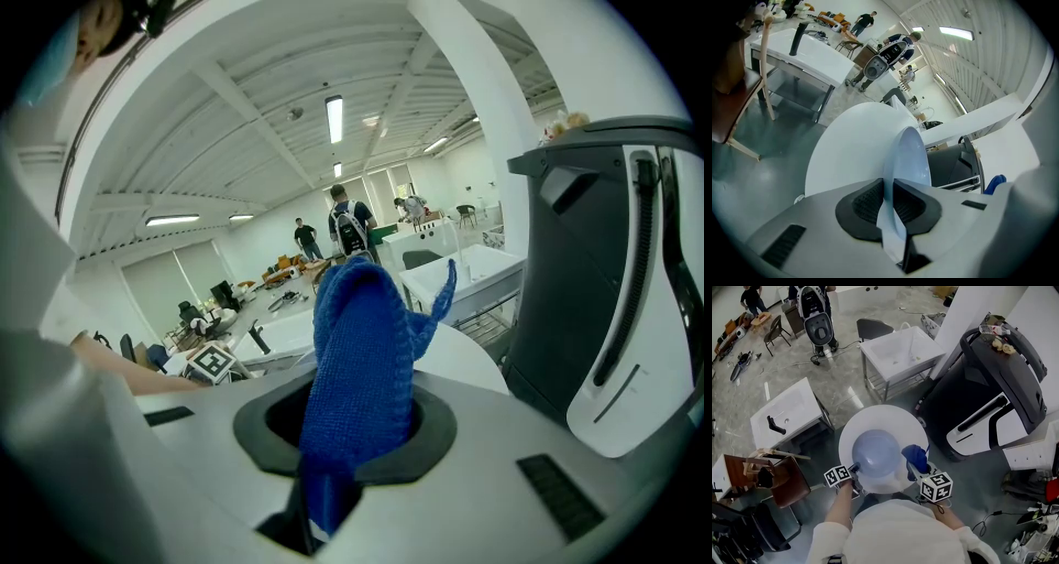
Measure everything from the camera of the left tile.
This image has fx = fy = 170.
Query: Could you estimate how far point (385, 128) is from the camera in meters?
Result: Maybe 2.55 m.
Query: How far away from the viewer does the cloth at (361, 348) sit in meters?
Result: It's roughly 0.06 m from the lens.
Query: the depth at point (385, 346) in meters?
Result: Depth: 0.06 m.
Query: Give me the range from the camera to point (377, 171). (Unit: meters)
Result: Roughly 4.97 m.
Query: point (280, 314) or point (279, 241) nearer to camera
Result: Should be point (280, 314).
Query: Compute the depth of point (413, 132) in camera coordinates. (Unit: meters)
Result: It's roughly 3.23 m from the lens.
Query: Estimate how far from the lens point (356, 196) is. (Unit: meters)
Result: I'd estimate 5.21 m.
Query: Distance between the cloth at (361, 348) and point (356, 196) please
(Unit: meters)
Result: It's about 5.85 m.
